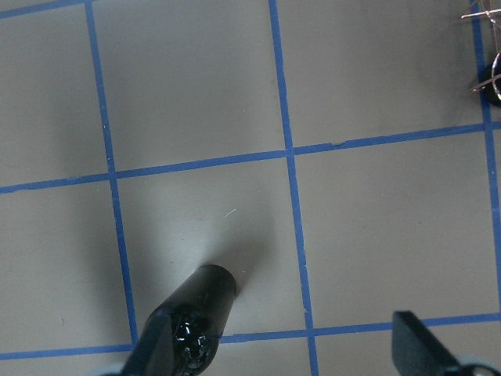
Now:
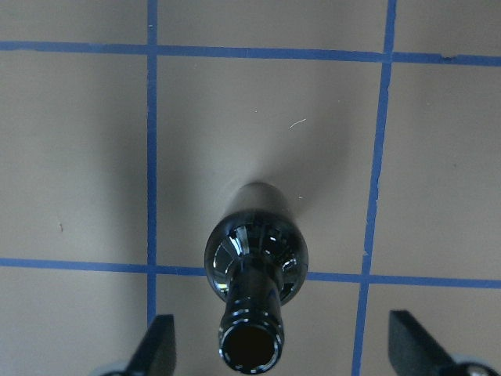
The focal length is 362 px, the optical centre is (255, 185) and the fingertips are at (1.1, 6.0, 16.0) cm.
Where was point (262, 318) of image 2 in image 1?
out of view
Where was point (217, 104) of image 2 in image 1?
[166, 208]
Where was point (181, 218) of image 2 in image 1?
[152, 301]
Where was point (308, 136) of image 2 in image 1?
[241, 222]
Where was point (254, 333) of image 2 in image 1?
out of view
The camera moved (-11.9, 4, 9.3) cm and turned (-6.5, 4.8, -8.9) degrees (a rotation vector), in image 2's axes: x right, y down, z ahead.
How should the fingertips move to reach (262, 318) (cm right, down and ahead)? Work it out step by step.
Match in image 1: out of view, so can't triangulate
Depth by eye ≈ 15.8 cm
Right of the camera = (x - centre x) * depth / focal length = (262 - 255) * 15.8 / 362 = 0.3 cm
Down from the camera = (y - centre y) * depth / focal length = (318 - 185) * 15.8 / 362 = 5.8 cm
Offset = (right, down, depth) - fingertips = (0.3, 5.8, 15.8) - (1.1, 6.0, 16.0) = (-0.8, -0.2, -0.2) cm
Would the fingertips close on that exact spot? yes
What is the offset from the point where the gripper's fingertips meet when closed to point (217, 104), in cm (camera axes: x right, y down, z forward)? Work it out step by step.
Match in image 1: (166, 208)
Lens distortion: small
With the camera's turn undone = (166, 208) rotated by (6.5, -4.8, 8.9) degrees = (134, 150)
Parallax in x = 134 - 217 = -83 px
Pixels from centre = 134 - 255 = -121 px
Depth = (focal length * move right - pixels from centre * move ahead) / parallax = (362 * (-11.9) - (-121) * 9.3) / (-83) = (-4307.8 - (-1125.3)) / (-83) = -3182.5 / (-83) = 38.3 cm
Right of the camera = (x - centre x) * depth / focal length = (217 - 255) * 38.3 / 362 = -4.0 cm
Down from the camera = (y - centre y) * depth / focal length = (104 - 185) * 38.3 / 362 = -8.6 cm
Offset = (right, down, depth) - fingertips = (-4.0, -8.6, 38.3) - (1.1, 6.0, 16.0) = (-5.1, -14.6, 22.3) cm
Would the fingertips close on that exact spot? no
